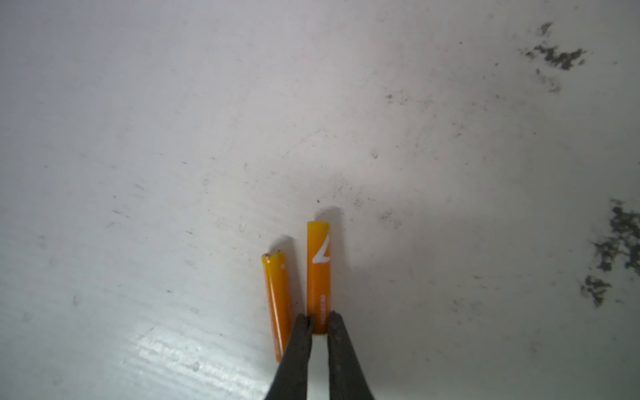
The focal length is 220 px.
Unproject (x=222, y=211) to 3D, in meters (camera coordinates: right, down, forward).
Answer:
(-0.047, 0.007, 0.108)

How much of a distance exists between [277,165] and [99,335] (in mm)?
111

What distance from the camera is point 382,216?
108mm

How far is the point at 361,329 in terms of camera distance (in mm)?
104

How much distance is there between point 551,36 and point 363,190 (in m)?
0.123

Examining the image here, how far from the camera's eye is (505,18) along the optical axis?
117 millimetres

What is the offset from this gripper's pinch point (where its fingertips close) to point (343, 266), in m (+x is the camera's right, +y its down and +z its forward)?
(0.013, -0.019, 0.012)

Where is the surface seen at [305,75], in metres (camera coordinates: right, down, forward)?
(-0.007, -0.058, 0.115)

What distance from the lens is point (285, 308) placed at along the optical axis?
10.0 centimetres

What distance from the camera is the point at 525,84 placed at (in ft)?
0.373

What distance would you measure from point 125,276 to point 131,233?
0.73 inches

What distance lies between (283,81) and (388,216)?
0.082 m

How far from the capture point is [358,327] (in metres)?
0.104

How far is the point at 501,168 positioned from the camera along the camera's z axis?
0.110 meters

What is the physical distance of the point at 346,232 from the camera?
0.108 meters

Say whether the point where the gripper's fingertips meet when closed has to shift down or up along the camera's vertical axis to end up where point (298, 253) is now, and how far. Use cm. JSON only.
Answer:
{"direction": "up", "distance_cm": 2.5}

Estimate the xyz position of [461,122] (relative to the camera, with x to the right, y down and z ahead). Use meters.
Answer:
(0.071, -0.035, 0.112)

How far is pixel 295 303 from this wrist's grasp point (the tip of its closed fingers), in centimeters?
1.5

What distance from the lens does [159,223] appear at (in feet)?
0.354

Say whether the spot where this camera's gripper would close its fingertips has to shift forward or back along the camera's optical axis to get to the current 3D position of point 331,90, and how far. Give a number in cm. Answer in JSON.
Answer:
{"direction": "forward", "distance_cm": 2.0}

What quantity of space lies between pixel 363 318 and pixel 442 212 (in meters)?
0.060

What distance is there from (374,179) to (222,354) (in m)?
0.104
